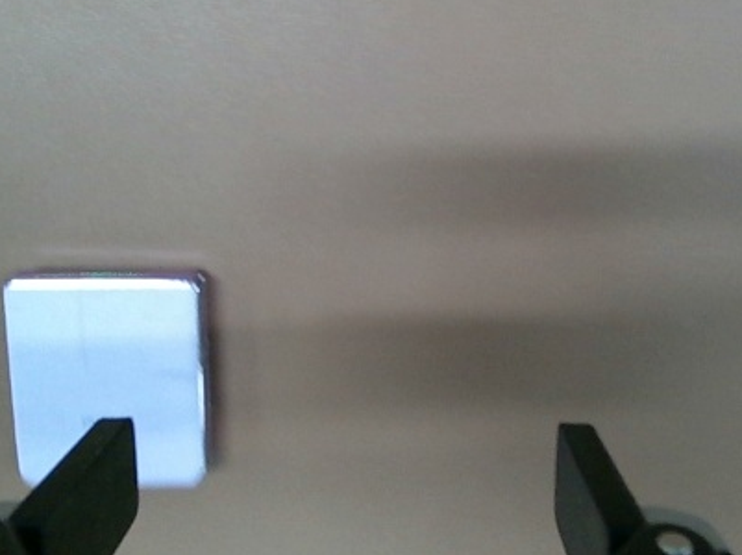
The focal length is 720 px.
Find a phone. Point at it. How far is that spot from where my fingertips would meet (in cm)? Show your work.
Where the fingertips would meet: at (353, 441), depth ~ 16.4 cm
Phone: at (104, 372), depth ~ 27.4 cm
Ahead = object depth - fingertip depth = 27.4 - 16.4 = 11.0 cm
Right of the fingertips ~ -10.3 cm
Down from the fingertips ~ 1.4 cm
Distance = sqrt(ahead**2 + right**2 + down**2) = sqrt(11.0**2 + (-10.3)**2 + 1.4**2) = 15.1 cm
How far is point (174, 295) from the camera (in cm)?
27.0
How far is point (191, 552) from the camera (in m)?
0.30
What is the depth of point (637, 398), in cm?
29.2
